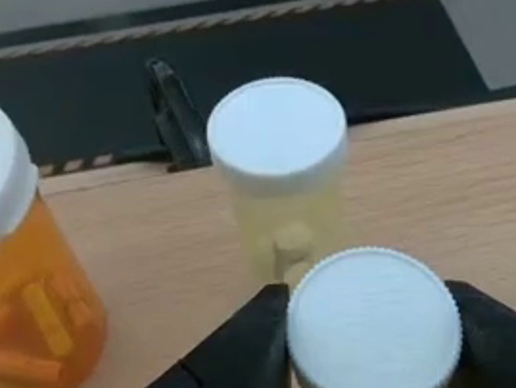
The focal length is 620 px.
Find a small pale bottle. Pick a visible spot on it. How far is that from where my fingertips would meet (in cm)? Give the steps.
Where the fingertips would meet: at (363, 314), depth: about 11.0 cm
Small pale bottle: at (373, 321), depth: about 9.1 cm
Forward = object depth - fingertip depth = 9.1 - 11.0 = -1.9 cm
Right of the fingertips: about 0.0 cm
Down from the fingertips: about -0.2 cm
Total distance = sqrt(forward^2 + right^2 + down^2) = sqrt((-1.9)^2 + 0.0^2 + (-0.2)^2) = 1.9 cm
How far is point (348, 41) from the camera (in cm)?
166.3
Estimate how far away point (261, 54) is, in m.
1.65
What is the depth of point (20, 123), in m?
1.53
